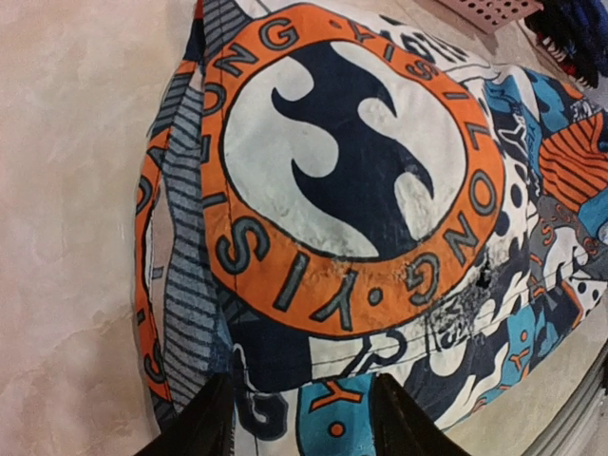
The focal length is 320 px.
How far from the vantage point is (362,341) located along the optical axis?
10.8 cm

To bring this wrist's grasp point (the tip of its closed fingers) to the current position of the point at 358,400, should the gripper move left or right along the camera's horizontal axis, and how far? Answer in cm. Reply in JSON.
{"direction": "right", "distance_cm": 2.1}

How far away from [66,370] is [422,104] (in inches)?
7.76

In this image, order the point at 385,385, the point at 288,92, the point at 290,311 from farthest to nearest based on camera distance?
the point at 288,92, the point at 290,311, the point at 385,385

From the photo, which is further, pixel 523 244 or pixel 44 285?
pixel 523 244

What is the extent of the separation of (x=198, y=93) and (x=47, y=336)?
13.2 centimetres

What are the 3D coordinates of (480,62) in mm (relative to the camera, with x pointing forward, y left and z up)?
(189, -129, 116)

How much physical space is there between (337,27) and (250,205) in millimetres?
103

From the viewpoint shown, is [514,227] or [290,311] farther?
[514,227]

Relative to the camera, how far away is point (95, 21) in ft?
0.435

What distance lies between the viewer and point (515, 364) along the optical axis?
0.150m

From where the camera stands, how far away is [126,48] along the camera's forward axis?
13.9 centimetres

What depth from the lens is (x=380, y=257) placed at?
112 millimetres

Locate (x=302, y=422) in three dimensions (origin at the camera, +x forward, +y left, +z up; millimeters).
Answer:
(101, 0, -72)

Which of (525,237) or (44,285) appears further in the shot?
(525,237)

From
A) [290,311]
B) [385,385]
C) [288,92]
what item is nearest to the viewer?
[385,385]

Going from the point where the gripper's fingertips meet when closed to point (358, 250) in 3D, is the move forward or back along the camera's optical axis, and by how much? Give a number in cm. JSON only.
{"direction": "forward", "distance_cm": 1.8}

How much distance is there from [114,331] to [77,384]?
0.104 ft

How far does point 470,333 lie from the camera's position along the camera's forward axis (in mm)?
127

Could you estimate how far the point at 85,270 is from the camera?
0.382 feet

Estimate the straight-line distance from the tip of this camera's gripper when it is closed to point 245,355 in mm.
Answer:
24

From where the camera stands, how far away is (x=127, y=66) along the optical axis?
0.138 metres

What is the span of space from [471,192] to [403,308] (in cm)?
5.8

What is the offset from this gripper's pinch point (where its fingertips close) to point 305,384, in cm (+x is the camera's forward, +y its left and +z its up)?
(1.0, -0.1, -0.3)

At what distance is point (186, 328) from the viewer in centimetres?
11.4

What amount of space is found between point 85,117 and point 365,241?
139 millimetres

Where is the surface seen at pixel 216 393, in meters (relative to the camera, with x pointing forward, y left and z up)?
(0.078, 0.023, -0.046)
